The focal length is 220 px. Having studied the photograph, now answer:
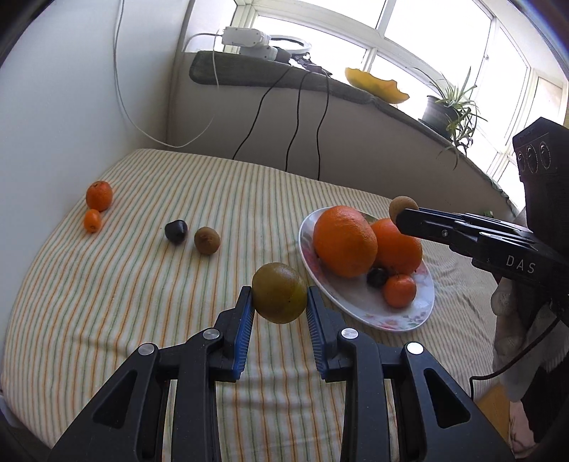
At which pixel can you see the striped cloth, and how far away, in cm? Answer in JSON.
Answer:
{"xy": [142, 284], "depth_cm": 16.2}

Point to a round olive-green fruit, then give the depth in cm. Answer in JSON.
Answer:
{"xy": [279, 293], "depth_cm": 10.6}

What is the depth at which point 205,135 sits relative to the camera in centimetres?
46.0

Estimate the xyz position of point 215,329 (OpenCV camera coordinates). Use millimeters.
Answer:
(-27, 38, 81)

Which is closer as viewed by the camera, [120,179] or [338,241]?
[338,241]

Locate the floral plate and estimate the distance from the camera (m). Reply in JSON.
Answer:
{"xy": [408, 319], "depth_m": 0.178}

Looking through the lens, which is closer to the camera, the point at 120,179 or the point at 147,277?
the point at 147,277

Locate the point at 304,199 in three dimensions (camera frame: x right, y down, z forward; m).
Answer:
(0.036, -0.056, 0.333)

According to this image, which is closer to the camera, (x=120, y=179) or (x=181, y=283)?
(x=181, y=283)

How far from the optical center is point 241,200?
0.288m

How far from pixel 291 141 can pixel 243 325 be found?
0.470m

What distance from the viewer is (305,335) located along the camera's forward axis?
0.568 ft

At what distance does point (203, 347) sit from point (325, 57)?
135.1 centimetres

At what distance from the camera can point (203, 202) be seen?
0.265 meters

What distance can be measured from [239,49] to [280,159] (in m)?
0.317

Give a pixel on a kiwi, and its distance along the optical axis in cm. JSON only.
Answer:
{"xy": [207, 240], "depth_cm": 19.8}

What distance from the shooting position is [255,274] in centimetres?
11.6

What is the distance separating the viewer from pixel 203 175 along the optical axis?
30.8 centimetres

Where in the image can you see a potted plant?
(448,106)

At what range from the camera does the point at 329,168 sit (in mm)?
542

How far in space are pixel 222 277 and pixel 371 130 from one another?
493 millimetres

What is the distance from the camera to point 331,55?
88.4 cm

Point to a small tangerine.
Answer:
(91, 219)
